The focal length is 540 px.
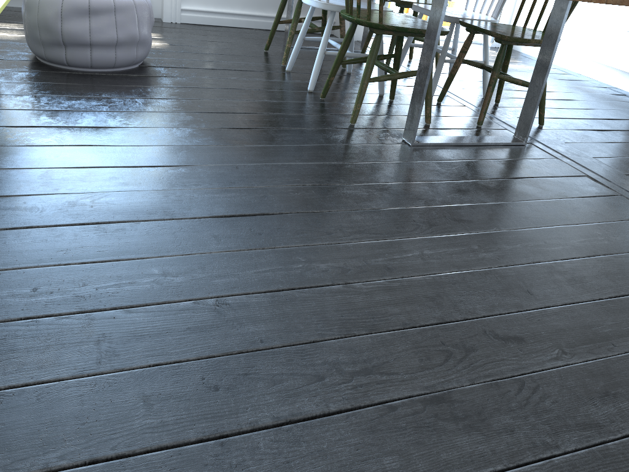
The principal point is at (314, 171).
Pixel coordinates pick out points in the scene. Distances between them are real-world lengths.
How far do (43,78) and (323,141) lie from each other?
1282 mm

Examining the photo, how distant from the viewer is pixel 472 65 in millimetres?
2869

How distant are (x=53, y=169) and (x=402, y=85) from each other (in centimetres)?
209

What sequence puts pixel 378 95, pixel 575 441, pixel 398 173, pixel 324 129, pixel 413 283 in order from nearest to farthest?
pixel 575 441 < pixel 413 283 < pixel 398 173 < pixel 324 129 < pixel 378 95

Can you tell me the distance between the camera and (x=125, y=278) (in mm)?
1208

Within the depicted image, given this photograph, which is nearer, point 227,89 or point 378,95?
point 227,89

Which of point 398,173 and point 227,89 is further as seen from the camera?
point 227,89

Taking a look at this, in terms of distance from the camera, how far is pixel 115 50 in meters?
2.57

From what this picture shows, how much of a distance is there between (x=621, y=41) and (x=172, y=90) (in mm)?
3273

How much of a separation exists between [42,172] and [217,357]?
2.99 ft

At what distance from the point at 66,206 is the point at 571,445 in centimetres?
128

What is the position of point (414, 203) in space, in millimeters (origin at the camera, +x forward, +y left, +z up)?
(1761, -325, -105)

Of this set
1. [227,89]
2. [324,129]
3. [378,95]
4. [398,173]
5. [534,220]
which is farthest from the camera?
[378,95]

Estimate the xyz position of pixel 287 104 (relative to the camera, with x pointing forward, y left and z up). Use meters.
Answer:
(2.54, 0.13, 0.32)

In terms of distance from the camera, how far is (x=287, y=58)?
320 centimetres

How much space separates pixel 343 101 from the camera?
272 cm

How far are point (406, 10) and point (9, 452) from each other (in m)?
6.24

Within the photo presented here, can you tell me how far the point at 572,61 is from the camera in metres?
4.42

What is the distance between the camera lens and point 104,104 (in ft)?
7.23

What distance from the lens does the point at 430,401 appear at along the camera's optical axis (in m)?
1.01

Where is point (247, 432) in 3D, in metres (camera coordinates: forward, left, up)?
(0.90, 0.11, -0.43)

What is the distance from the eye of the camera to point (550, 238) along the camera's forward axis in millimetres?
1670

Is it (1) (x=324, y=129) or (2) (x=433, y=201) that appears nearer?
(2) (x=433, y=201)
